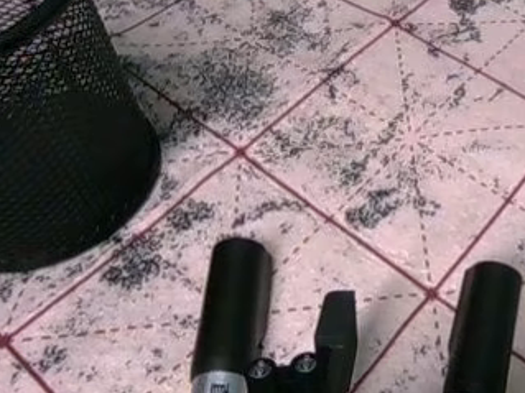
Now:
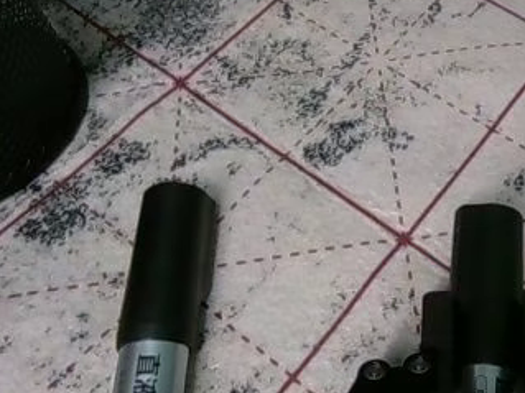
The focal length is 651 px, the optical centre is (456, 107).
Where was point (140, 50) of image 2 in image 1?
[206, 122]
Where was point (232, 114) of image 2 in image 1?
[285, 180]
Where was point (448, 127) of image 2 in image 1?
[470, 197]
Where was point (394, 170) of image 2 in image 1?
[423, 233]
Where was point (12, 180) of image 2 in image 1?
[98, 232]
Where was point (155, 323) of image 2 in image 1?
[224, 357]
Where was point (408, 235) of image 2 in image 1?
[435, 291]
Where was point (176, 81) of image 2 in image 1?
[237, 150]
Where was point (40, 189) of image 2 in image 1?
[121, 241]
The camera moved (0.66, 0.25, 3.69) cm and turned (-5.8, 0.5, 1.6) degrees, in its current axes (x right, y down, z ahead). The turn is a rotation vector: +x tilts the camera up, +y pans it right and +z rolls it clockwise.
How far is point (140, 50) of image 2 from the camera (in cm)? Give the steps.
In image 1: (206, 122)
Lens distortion: small
Without the rotation = (206, 122) rotated by (5.8, -0.5, -1.6) degrees = (198, 63)
Shift in x = 198 - 140 = 58 px
Pixels from centre = 198 - 456 = -258 px
Depth = (focal length * move right - pixels from centre * move ahead) / shift = (651 * 0.66 - (-258) * 3.69) / 58 = (429.66 - (-952.02)) / 58 = 1381.68 / 58 = 23.8 cm
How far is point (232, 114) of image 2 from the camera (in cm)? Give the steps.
In image 1: (285, 180)
Lens distortion: small
Without the rotation = (285, 180) rotated by (5.8, -0.5, -1.6) degrees = (281, 119)
Shift in x = 281 - 232 = 49 px
Pixels from centre = 281 - 456 = -175 px
Depth = (focal length * move right - pixels from centre * move ahead) / shift = (651 * 0.66 - (-175) * 3.69) / 49 = (429.66 - (-645.75)) / 49 = 1075.41 / 49 = 21.9 cm
